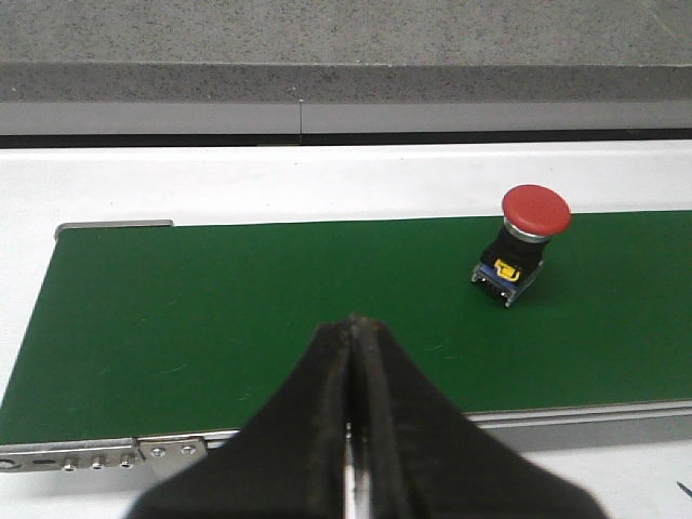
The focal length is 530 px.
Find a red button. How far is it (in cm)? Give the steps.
Location: (534, 208)
Endpoints: (503, 201), (570, 218)
Apparent size = sqrt((570 - 503)**2 + (218 - 201)**2) = 69 px
Physical size ~ 3.7 cm
Depth = focal length * physical size / apparent size = 530 * 3.7 / 69 = 28.4 cm
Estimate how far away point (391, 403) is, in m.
0.080
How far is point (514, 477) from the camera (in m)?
0.063
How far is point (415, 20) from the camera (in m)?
0.533
